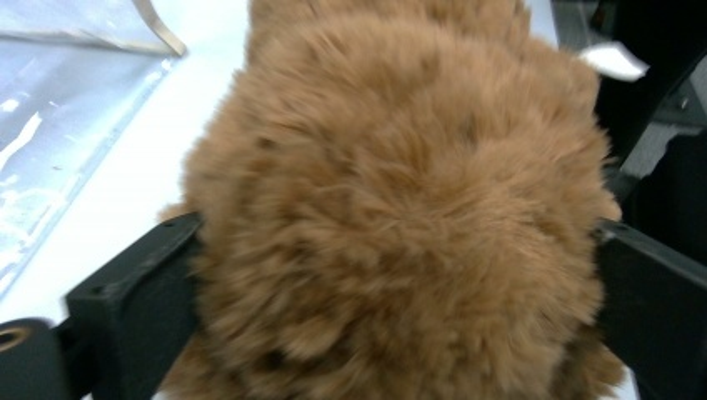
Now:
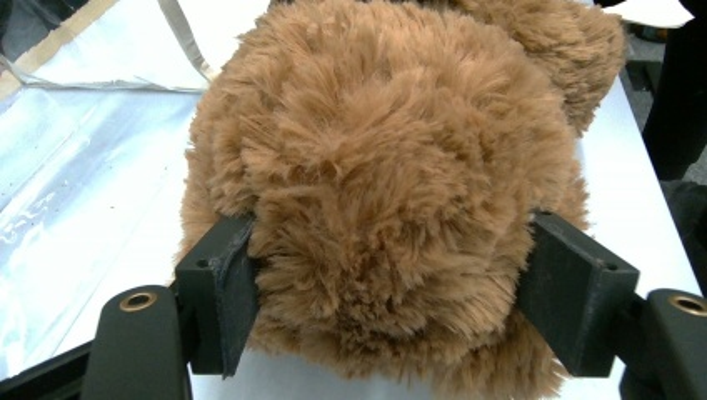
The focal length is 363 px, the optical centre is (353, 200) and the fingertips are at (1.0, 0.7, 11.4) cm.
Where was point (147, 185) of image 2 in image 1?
[95, 147]
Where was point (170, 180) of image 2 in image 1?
[121, 143]
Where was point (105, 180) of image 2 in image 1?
[47, 139]
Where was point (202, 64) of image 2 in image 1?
[156, 22]
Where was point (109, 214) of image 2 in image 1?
[52, 174]
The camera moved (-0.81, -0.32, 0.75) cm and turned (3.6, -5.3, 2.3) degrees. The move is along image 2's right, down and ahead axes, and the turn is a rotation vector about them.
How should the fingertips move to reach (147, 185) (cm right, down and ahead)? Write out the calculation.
Match in image 1: (95, 147)
Lens distortion: small
Corrected for the turn = (95, 147) rotated by (-3.6, 5.3, -2.3) degrees = (143, 182)
Shift in x = 143 − 147 = -4 px, too small to triangulate
Depth ≈ 24.2 cm
Right of the camera ≈ -13.9 cm
Down from the camera ≈ -1.0 cm
Offset = (right, down, depth) − fingertips = (-13.9, -1.0, 24.2) − (1.0, 0.7, 11.4) = (-14.9, -1.7, 12.8) cm
Between the fingers? no
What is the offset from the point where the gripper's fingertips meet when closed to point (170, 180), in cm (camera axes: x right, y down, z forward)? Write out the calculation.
Match in image 1: (121, 143)
Lens distortion: small
Corrected for the turn = (121, 143) rotated by (-3.6, 5.3, -2.3) degrees = (166, 177)
Shift in x = 166 − 170 = -4 px, too small to triangulate
Depth ≈ 24.3 cm
Right of the camera = (x − centre x) × depth ÷ focal length = (170 − 353) × 24.3 ÷ 363 = -12.3 cm
Down from the camera = (y − centre y) × depth ÷ focal length = (180 − 200) × 24.3 ÷ 363 = -1.3 cm
Offset = (right, down, depth) − fingertips = (-12.3, -1.3, 24.3) − (1.0, 0.7, 11.4) = (-13.3, -2.0, 12.9) cm
Between the fingers? no
